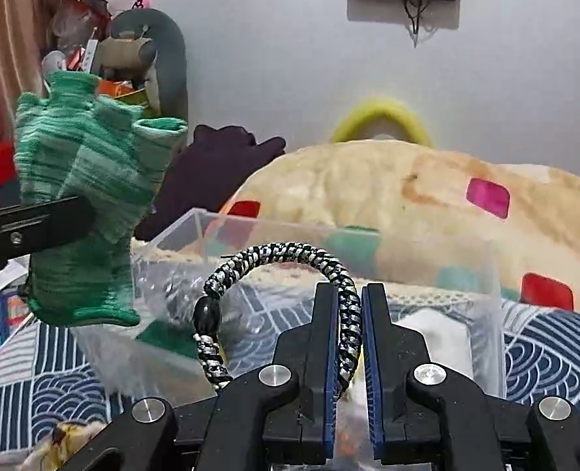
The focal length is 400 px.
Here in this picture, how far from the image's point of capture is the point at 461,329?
0.212 metres

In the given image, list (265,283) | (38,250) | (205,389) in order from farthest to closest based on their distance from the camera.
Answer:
(265,283) > (205,389) > (38,250)

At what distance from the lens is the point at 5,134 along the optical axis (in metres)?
1.417

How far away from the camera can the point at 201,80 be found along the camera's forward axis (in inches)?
66.94

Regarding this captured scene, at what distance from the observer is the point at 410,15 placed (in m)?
1.239

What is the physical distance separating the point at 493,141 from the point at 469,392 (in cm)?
151.5

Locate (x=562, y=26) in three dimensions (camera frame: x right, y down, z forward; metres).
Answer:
(0.929, -0.719, 1.025)

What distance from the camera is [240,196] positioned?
760mm

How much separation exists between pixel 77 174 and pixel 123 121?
0.098 ft

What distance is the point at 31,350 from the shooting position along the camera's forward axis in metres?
0.308

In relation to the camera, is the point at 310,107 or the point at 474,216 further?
the point at 310,107

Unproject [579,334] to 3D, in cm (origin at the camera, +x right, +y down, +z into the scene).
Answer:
(21.1, 8.0, 23.8)

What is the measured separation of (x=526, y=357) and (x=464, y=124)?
1319 mm

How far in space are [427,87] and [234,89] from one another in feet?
2.684

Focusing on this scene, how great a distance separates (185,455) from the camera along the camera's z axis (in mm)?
67

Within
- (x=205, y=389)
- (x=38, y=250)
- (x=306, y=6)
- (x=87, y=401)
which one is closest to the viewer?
(x=38, y=250)

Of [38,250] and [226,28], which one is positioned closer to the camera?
[38,250]

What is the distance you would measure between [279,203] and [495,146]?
41.38 inches

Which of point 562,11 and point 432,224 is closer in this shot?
point 432,224

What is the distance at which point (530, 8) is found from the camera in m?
1.045

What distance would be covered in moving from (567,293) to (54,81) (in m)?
0.615

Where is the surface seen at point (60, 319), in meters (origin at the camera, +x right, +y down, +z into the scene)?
(-0.109, 0.041, 0.165)

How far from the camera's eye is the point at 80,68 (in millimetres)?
1540
